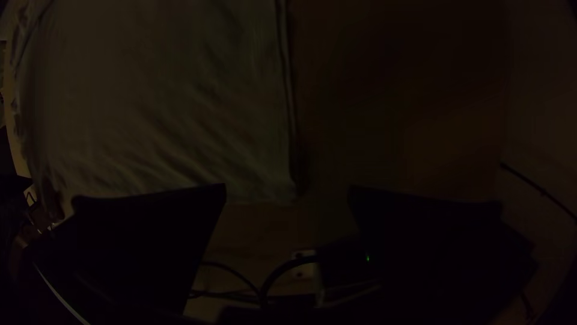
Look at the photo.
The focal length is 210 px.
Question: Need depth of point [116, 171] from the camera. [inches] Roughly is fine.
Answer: The depth is 7 in.

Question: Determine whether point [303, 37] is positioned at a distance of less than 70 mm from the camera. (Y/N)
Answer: N

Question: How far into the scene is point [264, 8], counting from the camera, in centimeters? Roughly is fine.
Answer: The camera is 13 cm from point [264, 8].

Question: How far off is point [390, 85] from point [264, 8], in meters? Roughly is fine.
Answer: Best guess: 0.12 m.

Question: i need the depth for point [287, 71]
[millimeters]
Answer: Somewhere near 145 mm.

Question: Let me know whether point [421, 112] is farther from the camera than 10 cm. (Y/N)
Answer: Y

